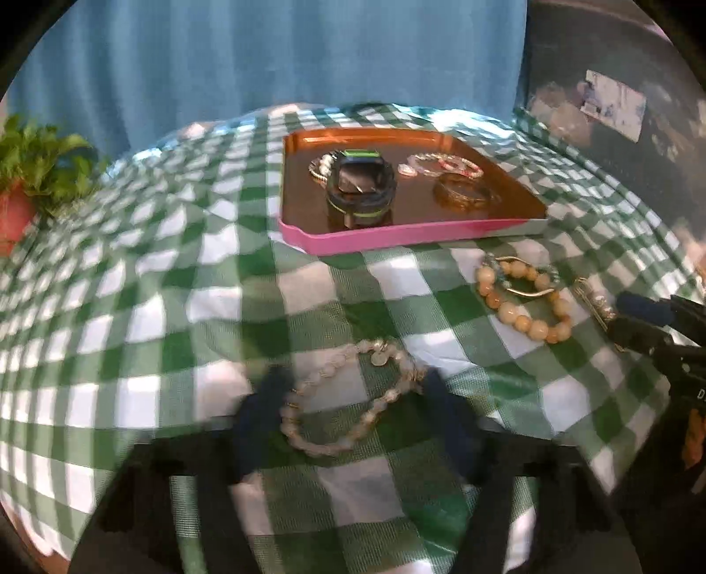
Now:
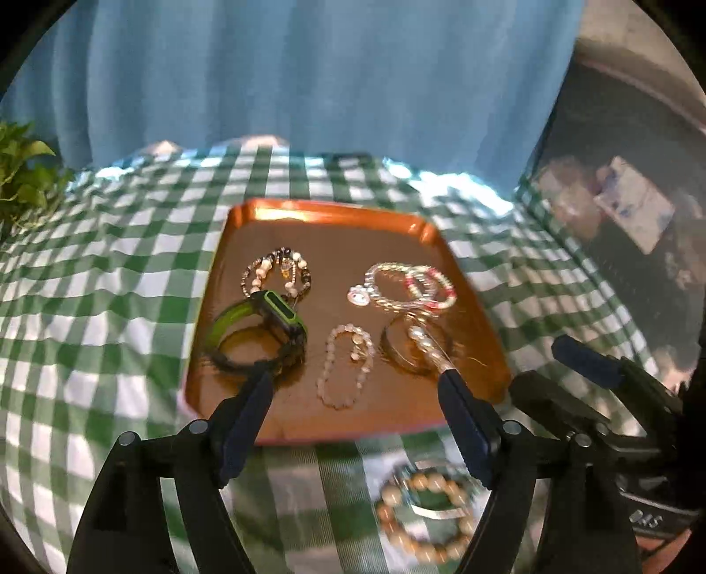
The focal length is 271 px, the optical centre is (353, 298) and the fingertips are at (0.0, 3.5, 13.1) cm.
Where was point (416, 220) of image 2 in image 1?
[436, 133]
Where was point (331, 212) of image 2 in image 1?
[365, 134]
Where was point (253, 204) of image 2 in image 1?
[301, 135]
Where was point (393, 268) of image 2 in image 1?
[427, 156]
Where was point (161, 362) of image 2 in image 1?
[250, 219]
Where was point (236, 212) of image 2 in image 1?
[289, 142]
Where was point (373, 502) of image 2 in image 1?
[470, 284]
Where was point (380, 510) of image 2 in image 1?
[481, 289]
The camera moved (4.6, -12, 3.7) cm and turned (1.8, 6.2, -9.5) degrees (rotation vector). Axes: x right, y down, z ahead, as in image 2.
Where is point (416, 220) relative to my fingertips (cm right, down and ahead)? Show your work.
In image 1: (436, 133)
Lens distortion: too large to triangulate
Depth ≈ 33.5 cm
Right of the camera ≈ 8.1 cm
Down from the camera ≈ -10.1 cm
Offset = (right, down, depth) − fingertips = (8.1, -10.1, 33.5) − (0.0, 3.5, 13.1) = (8.1, -13.6, 20.4) cm
Would the fingertips close on that exact spot? no
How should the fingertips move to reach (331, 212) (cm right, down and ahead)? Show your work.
In image 1: (365, 134)
Lens distortion: too large to triangulate
Depth ≈ 31.2 cm
Right of the camera ≈ -2.7 cm
Down from the camera ≈ -10.3 cm
Offset = (right, down, depth) − fingertips = (-2.7, -10.3, 31.2) − (0.0, 3.5, 13.1) = (-2.7, -13.8, 18.1) cm
Would the fingertips close on that exact spot? no
